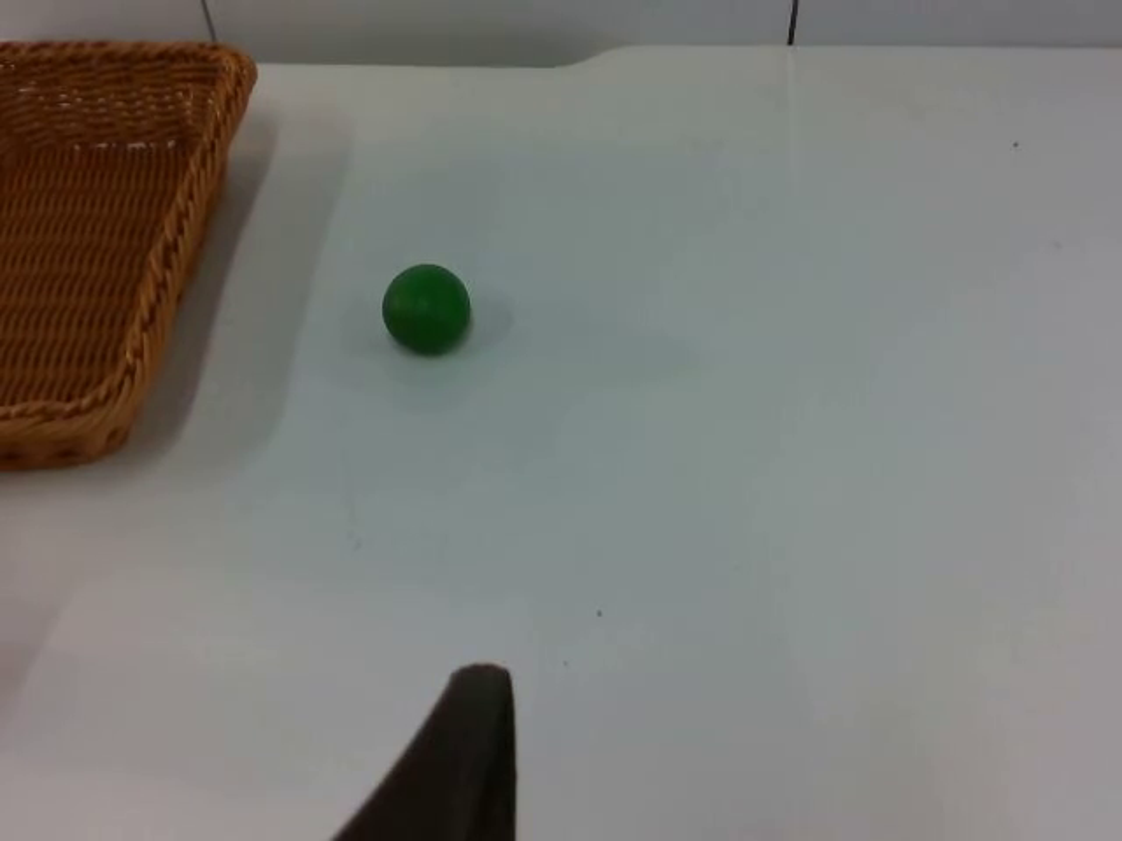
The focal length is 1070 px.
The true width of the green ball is 46 mm.
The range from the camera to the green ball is 526 mm.
